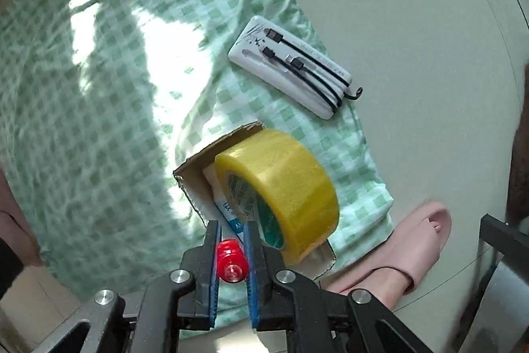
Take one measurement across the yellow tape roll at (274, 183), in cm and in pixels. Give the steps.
Actual size ≈ 9.6 cm
Edges: (239, 142), (322, 242)
Size in the image = √((322 - 239)² + (242 - 142)²) = 130 px
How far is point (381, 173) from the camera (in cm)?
29.1
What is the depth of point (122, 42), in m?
0.28
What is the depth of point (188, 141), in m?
0.30
